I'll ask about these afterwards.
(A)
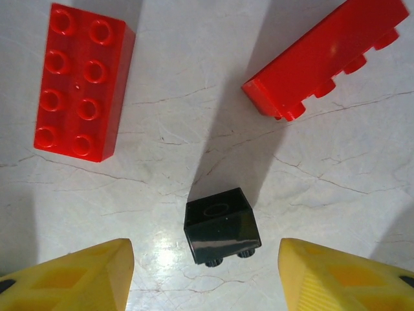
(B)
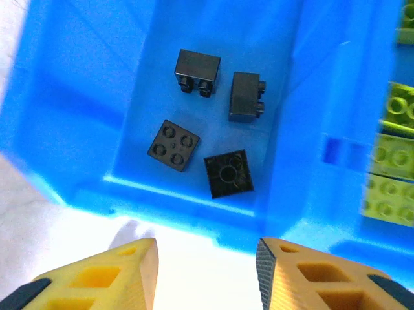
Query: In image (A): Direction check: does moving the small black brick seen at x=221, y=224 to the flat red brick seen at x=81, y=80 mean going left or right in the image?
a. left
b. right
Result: a. left
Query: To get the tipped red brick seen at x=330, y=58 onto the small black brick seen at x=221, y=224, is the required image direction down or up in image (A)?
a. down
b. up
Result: a. down
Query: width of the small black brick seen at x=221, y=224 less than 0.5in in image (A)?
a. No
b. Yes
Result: a. No
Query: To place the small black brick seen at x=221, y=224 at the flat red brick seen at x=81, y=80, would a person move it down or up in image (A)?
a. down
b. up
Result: b. up
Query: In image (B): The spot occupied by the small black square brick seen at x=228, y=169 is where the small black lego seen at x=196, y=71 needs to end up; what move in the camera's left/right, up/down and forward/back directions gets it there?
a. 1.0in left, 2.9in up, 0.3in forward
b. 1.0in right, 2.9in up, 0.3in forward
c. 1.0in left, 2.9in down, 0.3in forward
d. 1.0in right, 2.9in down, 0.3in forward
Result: d. 1.0in right, 2.9in down, 0.3in forward
